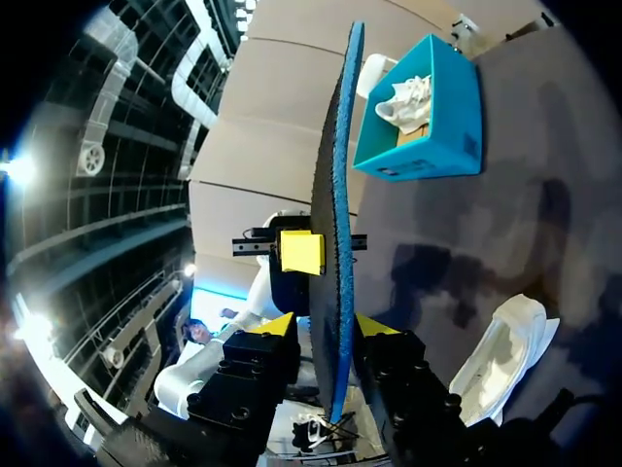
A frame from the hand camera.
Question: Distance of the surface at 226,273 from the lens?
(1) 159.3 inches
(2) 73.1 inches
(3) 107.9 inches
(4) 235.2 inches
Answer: 2

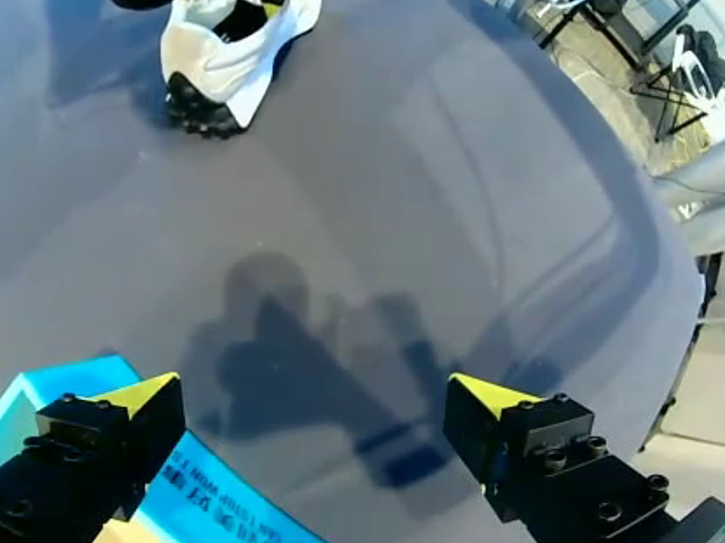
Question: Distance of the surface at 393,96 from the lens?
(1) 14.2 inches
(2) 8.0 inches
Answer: 1

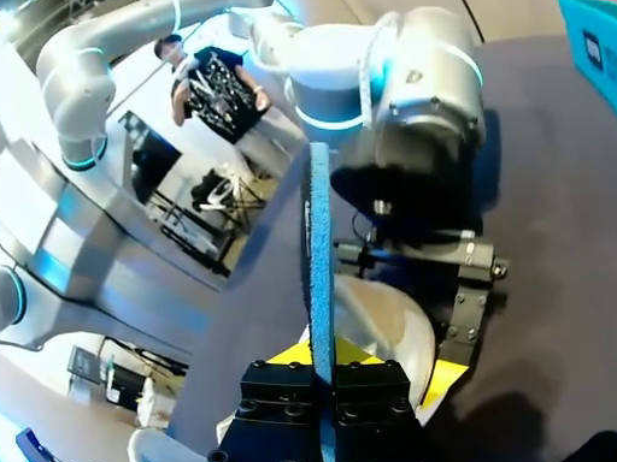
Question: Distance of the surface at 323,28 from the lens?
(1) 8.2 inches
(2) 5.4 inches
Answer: 1

